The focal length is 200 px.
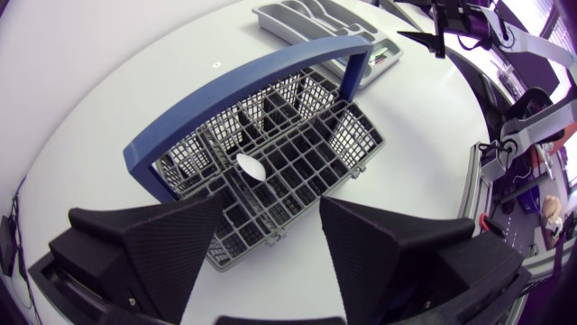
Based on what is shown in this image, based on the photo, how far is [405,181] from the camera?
31.6 cm

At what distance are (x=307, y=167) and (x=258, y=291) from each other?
0.615 feet

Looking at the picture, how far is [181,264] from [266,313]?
0.766 ft

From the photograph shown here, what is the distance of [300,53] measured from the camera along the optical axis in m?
0.115

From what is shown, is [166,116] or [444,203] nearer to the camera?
[166,116]

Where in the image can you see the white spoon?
[251, 166]

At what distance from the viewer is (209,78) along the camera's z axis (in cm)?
39.5

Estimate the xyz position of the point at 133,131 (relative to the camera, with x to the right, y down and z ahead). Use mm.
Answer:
(-285, -31, 325)

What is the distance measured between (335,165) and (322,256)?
146 millimetres

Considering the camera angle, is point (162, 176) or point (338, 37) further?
point (162, 176)

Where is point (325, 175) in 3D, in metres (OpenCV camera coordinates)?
(0.045, 0.027, 0.194)

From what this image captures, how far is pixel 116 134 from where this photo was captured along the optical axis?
1.044 ft

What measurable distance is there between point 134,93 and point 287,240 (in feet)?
1.435

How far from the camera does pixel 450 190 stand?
1.019 feet

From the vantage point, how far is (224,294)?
219mm

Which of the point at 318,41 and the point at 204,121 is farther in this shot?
the point at 318,41

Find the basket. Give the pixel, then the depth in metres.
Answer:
(306, 135), 0.211 metres

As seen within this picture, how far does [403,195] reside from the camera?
303 millimetres

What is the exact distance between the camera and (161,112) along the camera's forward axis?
349 millimetres
